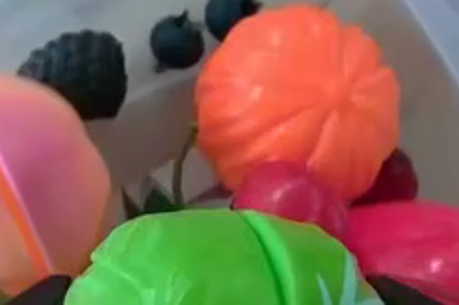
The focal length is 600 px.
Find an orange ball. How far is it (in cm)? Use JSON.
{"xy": [300, 88], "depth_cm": 13.0}
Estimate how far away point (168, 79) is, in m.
0.172
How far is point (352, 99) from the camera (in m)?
0.130
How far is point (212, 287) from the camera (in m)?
0.078
